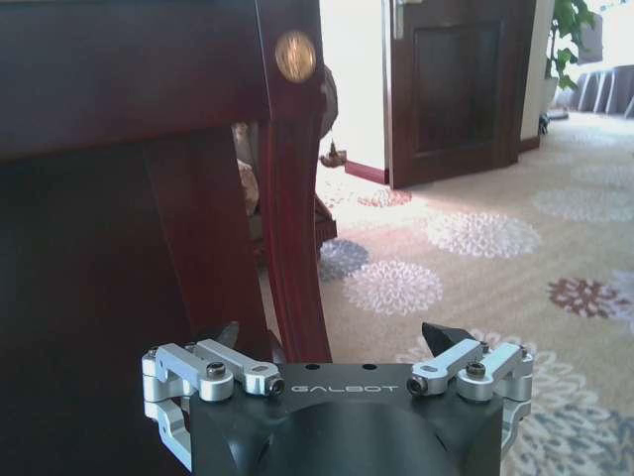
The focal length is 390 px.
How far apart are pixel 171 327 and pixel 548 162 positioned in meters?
2.365

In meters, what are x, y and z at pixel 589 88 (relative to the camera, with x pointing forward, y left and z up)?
(3.492, -2.531, 1.379)

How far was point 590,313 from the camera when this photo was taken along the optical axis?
1073 millimetres

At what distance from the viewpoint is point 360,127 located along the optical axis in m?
2.305

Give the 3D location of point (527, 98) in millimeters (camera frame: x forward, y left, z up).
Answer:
(2421, -1359, 892)

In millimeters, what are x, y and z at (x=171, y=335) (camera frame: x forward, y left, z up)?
(886, 323, -220)

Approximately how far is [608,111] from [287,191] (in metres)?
4.088

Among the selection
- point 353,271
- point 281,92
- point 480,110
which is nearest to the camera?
point 281,92

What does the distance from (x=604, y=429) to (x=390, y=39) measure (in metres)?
1.722

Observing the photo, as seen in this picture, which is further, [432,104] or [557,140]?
[557,140]

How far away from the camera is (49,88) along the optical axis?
0.299 meters

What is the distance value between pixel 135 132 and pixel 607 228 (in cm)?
175.0

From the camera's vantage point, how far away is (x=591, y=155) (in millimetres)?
2384

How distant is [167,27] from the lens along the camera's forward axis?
1.050 feet

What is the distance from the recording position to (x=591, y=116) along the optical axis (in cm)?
334.3

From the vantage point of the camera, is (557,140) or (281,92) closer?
(281,92)

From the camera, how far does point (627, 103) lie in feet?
10.744

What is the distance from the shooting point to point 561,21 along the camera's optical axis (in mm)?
2599

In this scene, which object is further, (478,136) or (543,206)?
(478,136)

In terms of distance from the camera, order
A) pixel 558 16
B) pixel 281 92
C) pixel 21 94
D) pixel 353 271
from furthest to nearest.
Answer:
1. pixel 558 16
2. pixel 353 271
3. pixel 281 92
4. pixel 21 94

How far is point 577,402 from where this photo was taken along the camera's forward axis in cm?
82.9

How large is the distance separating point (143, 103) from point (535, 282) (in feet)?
4.180

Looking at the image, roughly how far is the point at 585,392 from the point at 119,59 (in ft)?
3.444
